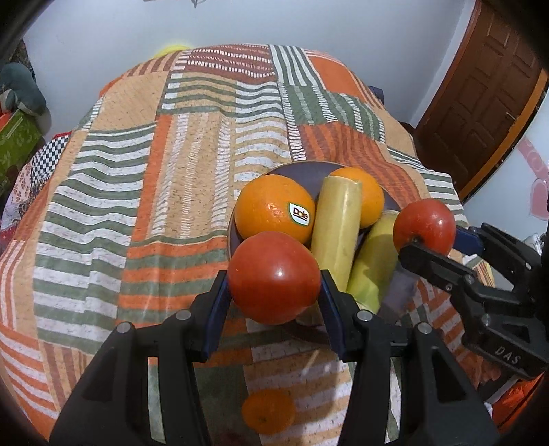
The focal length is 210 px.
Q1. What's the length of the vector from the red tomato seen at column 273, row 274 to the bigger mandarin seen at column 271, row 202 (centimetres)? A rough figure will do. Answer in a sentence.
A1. The segment joining the red tomato seen at column 273, row 274 and the bigger mandarin seen at column 271, row 202 has a length of 7 cm.

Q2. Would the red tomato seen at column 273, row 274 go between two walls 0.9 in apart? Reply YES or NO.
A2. NO

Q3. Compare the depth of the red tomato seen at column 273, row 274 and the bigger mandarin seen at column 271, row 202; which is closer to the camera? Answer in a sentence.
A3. Comparing how far the red tomato seen at column 273, row 274 and the bigger mandarin seen at column 271, row 202 are from the camera, the nearer is the red tomato.

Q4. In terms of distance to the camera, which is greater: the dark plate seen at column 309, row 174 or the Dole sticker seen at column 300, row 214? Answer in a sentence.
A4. Looking at the dark plate seen at column 309, row 174 and the Dole sticker seen at column 300, row 214, the one further back is the dark plate.

